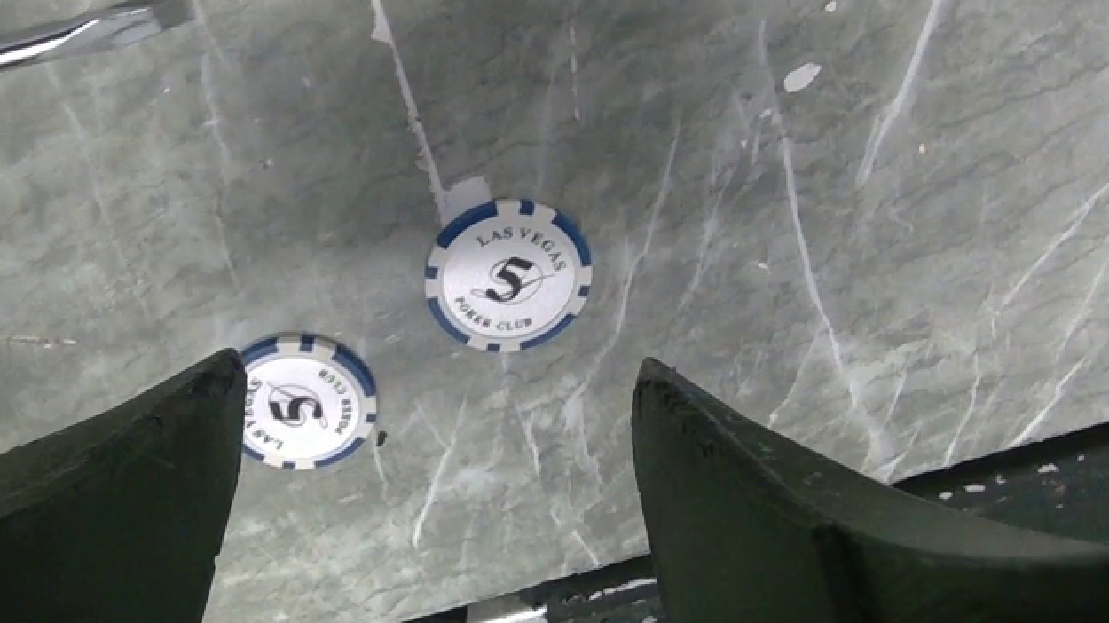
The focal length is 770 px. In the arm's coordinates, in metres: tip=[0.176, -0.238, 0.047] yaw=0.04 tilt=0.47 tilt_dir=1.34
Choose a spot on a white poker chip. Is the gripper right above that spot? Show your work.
White poker chip: pixel (511, 256)
Going straight down, the gripper lands at: (424, 288)
Offset right in the image ~ 0.020 m
Offset up in the image ~ 0.008 m
Image right, in the arm's axes = (cos(yaw), sin(yaw)) = (cos(0.04), sin(0.04)) = (0.999, 0.040)
Image up, in the arm's axes = (-sin(yaw), cos(yaw)) = (-0.040, 0.999)
Move = offset right * image right + offset up * image up = 0.020 * (0.999, 0.040) + 0.008 * (-0.040, 0.999) = (0.020, 0.009) m
Goal = tip + move = (0.176, -0.238) + (0.020, 0.009) = (0.196, -0.229) m
Distance to move = sqrt(0.020**2 + 0.009**2) = 0.022 m
Lined up (within 0.02 m)? 0.022 >= 0.02, so no
